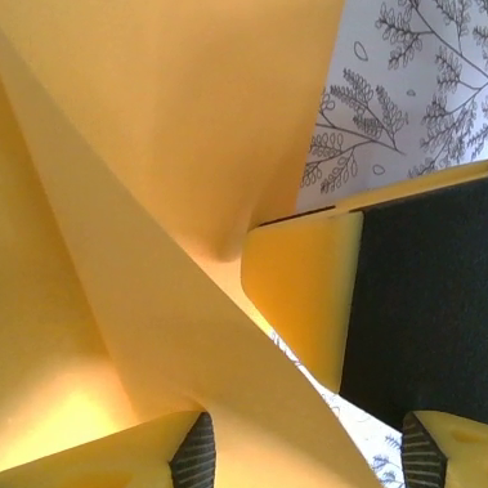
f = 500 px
Give the two-axis move, ignoring depth, that centers the gripper on the paper at (x=142, y=93). Use inches. Roughly is fine. Answer: left: 1; up: 2
